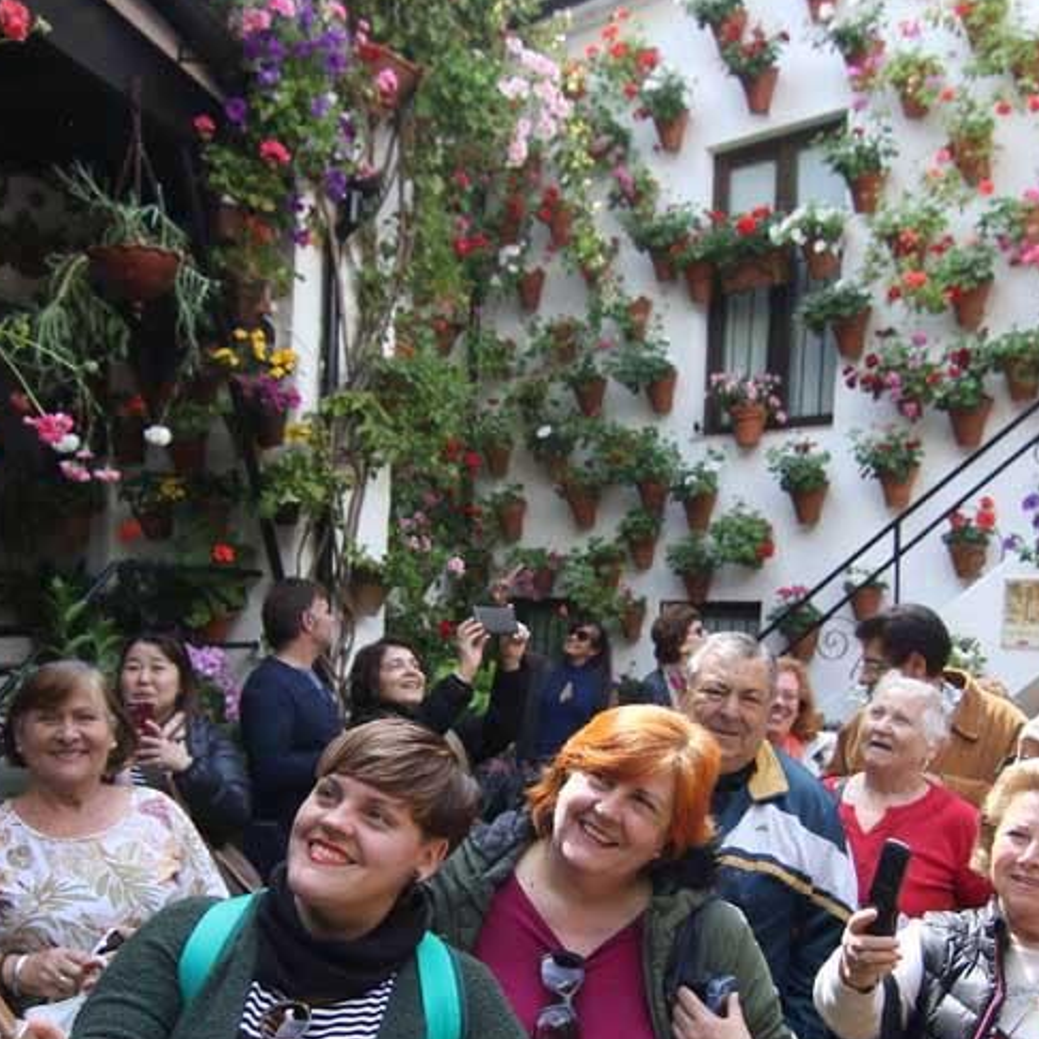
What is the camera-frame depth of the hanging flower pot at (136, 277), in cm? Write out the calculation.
Edge pixels: (92, 264), (183, 264)
Physical span across the view ~ 35.7 cm
Span in pixels = 183 - 92 = 91 px
Focal length ~ 1250 px
Depth = focal length * physical span / span in pixels = 1250 * 35.7 / 91 = 490.4 cm
